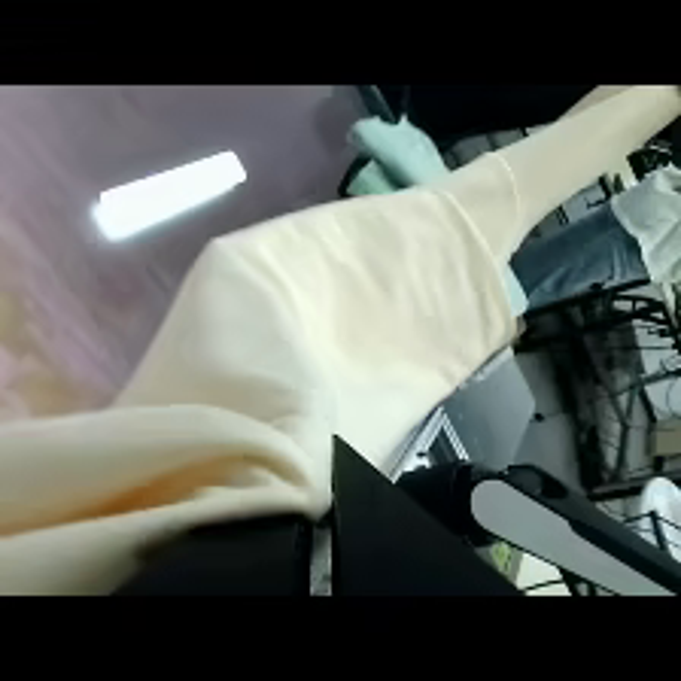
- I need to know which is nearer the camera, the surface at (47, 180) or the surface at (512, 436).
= surface at (47, 180)
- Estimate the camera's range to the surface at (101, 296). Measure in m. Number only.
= 0.570
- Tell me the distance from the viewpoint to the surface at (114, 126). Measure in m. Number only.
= 0.648
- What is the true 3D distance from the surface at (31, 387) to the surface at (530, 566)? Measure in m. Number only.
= 0.711
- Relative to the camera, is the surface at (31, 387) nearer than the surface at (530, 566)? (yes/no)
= Yes.
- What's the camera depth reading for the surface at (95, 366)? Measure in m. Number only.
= 0.543
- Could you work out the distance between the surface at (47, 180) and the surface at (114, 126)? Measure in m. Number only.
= 0.111
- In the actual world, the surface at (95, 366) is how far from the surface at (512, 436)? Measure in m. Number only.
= 0.750
